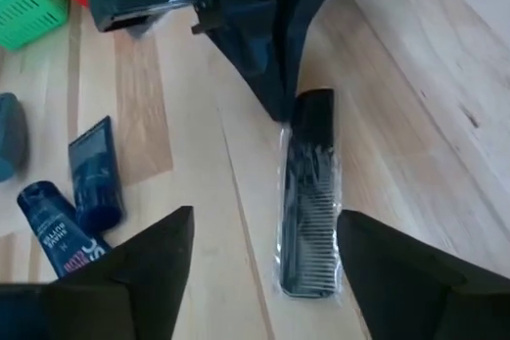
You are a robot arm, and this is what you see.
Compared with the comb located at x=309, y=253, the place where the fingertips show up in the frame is higher.
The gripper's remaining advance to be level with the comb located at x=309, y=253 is 5.1cm.
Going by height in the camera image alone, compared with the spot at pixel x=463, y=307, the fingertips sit higher.
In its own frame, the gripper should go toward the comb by 3.0cm right and 5.1cm down.
